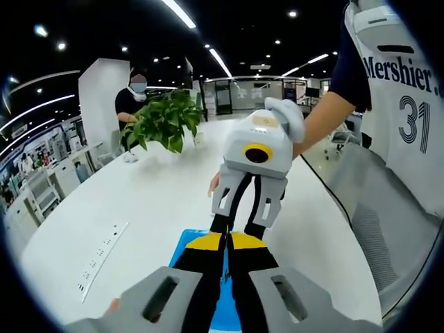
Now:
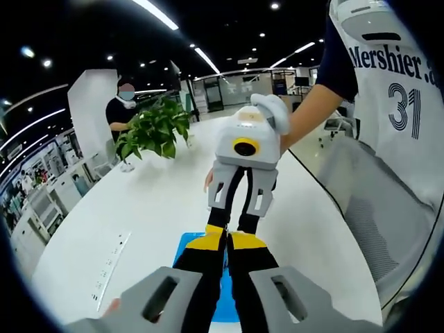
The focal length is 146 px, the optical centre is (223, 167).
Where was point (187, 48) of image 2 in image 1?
[202, 48]
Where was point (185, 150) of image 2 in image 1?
[192, 147]
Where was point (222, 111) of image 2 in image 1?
[230, 115]
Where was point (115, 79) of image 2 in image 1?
[127, 71]
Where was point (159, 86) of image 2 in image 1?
[170, 83]
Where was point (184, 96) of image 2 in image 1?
[195, 94]
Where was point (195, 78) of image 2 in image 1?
[206, 79]
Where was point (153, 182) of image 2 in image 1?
[156, 175]
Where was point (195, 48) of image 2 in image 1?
[209, 49]
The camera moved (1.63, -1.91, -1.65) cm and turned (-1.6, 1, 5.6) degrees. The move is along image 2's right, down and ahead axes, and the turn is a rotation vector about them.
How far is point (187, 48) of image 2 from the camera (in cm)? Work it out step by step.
Same point in image 1: (202, 48)
Lens distortion: too large to triangulate
Depth ≈ 292.8 cm
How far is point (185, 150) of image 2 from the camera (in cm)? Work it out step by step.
Same point in image 1: (192, 147)
Lens distortion: small
Without the rotation = (192, 147) rotated by (1.6, -1, -5.6) degrees = (187, 146)
Parallax in y = 146 - 150 = -4 px, too small to triangulate
Depth ≈ 86.3 cm
